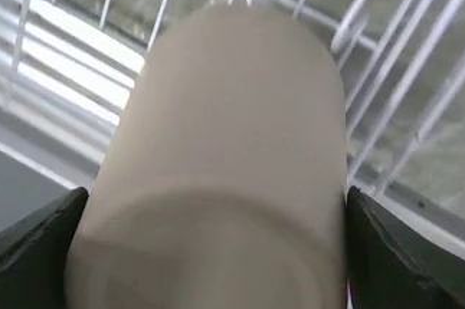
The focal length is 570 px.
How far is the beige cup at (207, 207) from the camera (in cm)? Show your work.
True size ≈ 5.7 cm
Opposite edges: (86, 208), (342, 206)
Size in pixels = √((342 - 86)² + (208 - 206)²) = 256 px
Distance from the camera = focal length × true size / size in pixels = 570 × 5.7 / 256 = 12.7 cm
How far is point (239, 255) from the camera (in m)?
0.12
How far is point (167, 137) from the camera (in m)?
0.13
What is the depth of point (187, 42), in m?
0.17
